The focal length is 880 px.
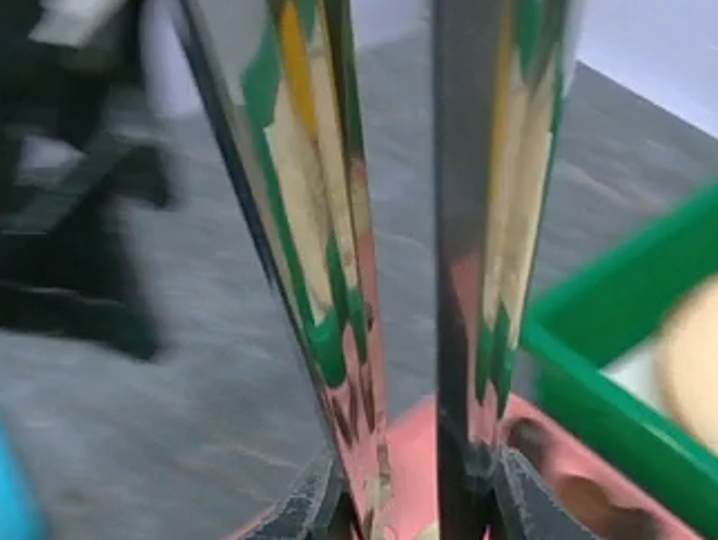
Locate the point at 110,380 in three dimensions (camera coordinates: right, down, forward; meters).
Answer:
(-0.139, 0.063, 0.502)

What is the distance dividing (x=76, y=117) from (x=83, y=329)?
79 mm

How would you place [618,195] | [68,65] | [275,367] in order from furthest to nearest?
[618,195] > [275,367] > [68,65]

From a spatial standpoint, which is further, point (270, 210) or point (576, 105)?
point (576, 105)

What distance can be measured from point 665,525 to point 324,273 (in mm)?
370

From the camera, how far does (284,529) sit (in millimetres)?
104

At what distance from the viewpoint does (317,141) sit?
70mm

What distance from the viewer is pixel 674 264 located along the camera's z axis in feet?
1.64

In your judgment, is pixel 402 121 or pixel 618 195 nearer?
pixel 618 195

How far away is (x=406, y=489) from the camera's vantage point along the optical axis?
0.43 metres

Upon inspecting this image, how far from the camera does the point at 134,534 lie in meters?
0.42

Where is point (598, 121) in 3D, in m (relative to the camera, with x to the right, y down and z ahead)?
(0.188, -0.115, 0.679)

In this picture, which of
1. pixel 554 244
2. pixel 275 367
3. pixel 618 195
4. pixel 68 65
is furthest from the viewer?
pixel 618 195

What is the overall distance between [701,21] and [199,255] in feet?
1.34

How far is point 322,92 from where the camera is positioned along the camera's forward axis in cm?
6.7

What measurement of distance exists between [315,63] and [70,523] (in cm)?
41.7

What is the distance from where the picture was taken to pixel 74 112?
0.918 ft

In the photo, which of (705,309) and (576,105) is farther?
(576,105)

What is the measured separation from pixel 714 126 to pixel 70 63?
0.53 m

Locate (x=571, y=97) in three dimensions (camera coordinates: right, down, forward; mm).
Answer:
(173, -139, 706)

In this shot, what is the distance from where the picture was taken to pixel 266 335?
52.2cm

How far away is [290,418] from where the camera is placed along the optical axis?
0.47m
